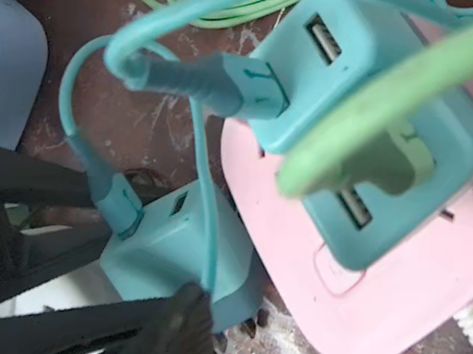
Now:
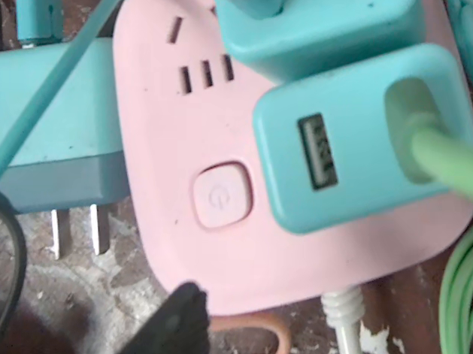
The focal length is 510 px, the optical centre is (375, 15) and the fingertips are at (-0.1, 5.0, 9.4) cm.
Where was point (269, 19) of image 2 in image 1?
[282, 114]
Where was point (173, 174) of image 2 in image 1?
[300, 260]
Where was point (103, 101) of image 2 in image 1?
[217, 231]
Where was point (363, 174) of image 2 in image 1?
[388, 202]
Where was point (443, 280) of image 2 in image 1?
out of view
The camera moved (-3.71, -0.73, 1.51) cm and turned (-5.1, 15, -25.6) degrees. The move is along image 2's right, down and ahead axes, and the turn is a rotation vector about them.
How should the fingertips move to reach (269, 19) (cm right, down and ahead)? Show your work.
Match in image 1: (282, 114)
Lens distortion: small
With the camera's turn undone = (282, 114) rotated by (5.1, -15, 25.6) degrees = (112, -9)
Parallax in x = 112 - 269 = -157 px
Pixels from centre = 112 - 375 = -263 px
Depth = (focal length · move right - pixels from centre · move ahead) / parallax = (510 · (-3.71) - (-263) · 1.51) / (-157) = (-1892.1 - (-397.13)) / (-157) = -1494.97 / (-157) = 9.5 cm
Right of the camera = (x - centre x) · depth / focal length = (269 - 375) · 9.5 / 510 = -2.0 cm
Down from the camera = (y - centre y) · depth / focal length = (19 - 15) · 9.5 / 510 = 0.1 cm
From the fingertips = (right, down, depth) - fingertips = (-2.0, 0.1, 9.5) - (-0.1, 5.0, 9.4) = (-1.9, -4.9, 0.1) cm
Would the fingertips close on that exact spot? no
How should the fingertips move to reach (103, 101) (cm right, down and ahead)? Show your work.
Match in image 1: (217, 231)
Lens distortion: small, but non-square pixels can throw off triangulation
Depth by eye ≈ 14.9 cm
Right of the camera ≈ -7.9 cm
Down from the camera ≈ 2.3 cm
From the fingertips = (right, down, depth) - fingertips = (-7.9, 2.3, 14.9) - (-0.1, 5.0, 9.4) = (-7.8, -2.7, 5.5) cm
Would the fingertips close on that exact spot? no
